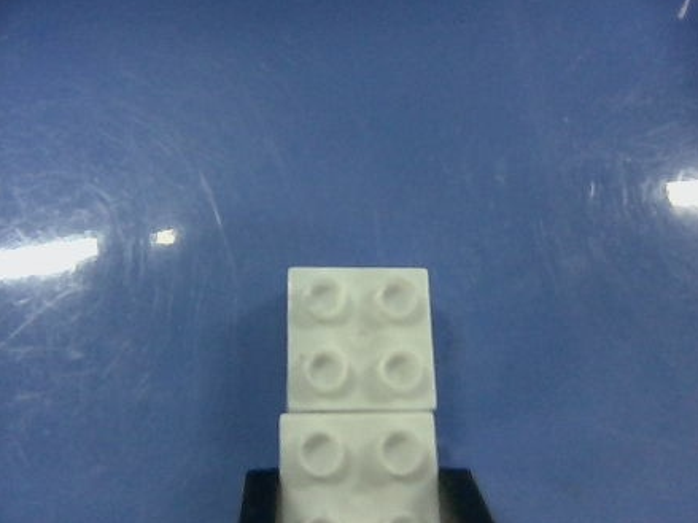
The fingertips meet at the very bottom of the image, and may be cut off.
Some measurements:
gripper tip distance to the blocks at x=360, y=344 (centimetres): 4
